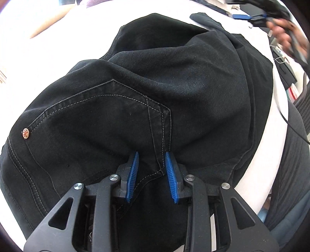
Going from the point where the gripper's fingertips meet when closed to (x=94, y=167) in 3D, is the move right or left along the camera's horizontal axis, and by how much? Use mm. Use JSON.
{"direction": "left", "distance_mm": 58}

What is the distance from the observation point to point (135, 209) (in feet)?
0.366

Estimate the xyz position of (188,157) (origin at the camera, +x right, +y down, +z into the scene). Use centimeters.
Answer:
(3.9, 3.5, 12.8)

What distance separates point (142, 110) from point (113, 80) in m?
0.040

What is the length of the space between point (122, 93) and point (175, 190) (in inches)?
3.58

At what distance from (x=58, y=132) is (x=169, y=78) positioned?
0.405ft

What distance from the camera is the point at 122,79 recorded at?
102 millimetres

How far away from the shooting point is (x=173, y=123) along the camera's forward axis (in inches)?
4.64

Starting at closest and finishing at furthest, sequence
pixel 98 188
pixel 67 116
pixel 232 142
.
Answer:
pixel 98 188, pixel 67 116, pixel 232 142

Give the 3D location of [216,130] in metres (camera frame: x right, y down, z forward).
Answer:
(0.074, 0.006, 0.127)

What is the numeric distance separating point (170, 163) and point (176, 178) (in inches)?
0.85

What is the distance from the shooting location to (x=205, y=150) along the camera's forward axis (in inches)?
5.06

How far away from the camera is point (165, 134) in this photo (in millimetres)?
119

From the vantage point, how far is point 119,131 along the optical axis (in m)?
0.110

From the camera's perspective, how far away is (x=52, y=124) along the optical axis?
8.2 cm

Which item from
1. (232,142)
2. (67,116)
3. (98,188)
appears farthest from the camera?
(232,142)

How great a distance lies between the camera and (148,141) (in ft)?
0.390

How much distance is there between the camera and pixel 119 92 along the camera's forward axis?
104 mm

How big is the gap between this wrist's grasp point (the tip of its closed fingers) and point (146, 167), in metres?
0.013

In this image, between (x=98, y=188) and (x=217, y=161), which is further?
(x=217, y=161)

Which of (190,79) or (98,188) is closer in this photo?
(98,188)

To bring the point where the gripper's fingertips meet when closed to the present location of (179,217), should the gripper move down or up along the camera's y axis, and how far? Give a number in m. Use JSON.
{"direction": "down", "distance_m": 0.074}

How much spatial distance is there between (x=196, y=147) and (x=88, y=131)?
11.4 centimetres

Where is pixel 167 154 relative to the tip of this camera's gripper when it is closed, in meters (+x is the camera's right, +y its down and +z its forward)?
(0.015, -0.007, -0.017)

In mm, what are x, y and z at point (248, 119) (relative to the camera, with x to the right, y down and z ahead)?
(132, -8, 129)
